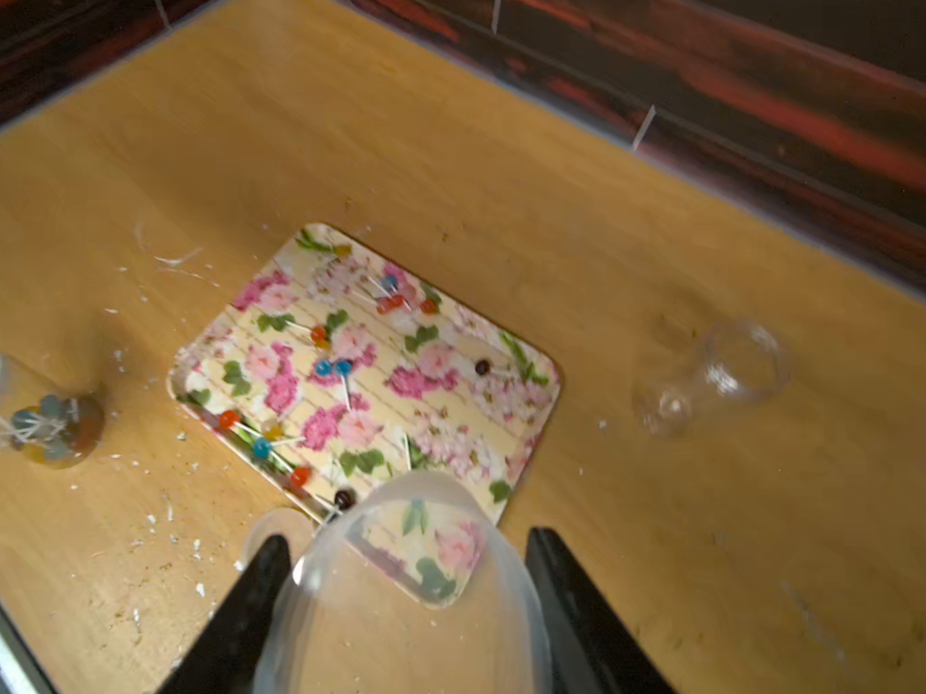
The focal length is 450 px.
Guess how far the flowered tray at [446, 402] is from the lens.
39.9 cm
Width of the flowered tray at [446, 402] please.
29.8 cm
